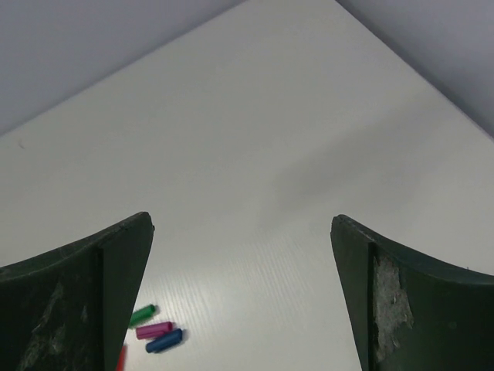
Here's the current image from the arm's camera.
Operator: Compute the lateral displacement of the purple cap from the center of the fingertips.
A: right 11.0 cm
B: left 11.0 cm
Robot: B
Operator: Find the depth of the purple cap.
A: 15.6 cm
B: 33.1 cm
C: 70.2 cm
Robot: B
